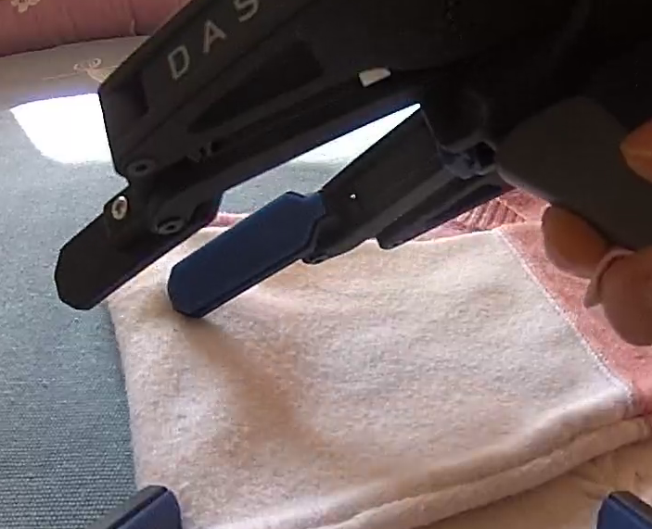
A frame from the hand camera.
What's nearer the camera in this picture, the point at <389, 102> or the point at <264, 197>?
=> The point at <389, 102>.
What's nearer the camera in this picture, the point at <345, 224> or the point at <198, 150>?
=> The point at <198, 150>.
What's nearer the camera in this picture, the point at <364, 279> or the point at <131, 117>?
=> The point at <131, 117>.
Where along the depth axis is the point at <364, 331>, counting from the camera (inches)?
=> Approximately 9.1 in.
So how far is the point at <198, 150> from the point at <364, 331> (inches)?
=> Approximately 4.5 in.
